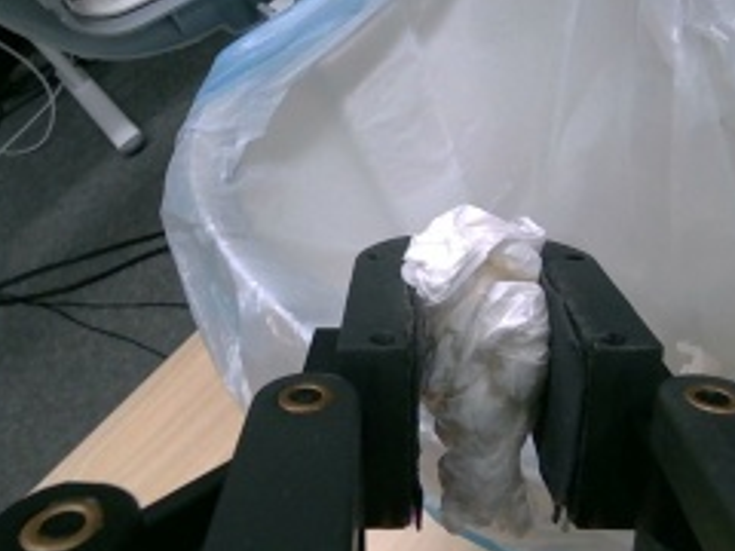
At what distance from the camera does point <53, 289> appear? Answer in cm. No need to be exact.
149 cm
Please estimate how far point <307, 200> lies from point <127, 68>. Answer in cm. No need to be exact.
182 cm
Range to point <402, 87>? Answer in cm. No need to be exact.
27 cm
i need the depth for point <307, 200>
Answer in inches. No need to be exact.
10 in
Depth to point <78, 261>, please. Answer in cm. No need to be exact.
151 cm
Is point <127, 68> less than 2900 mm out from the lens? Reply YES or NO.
YES
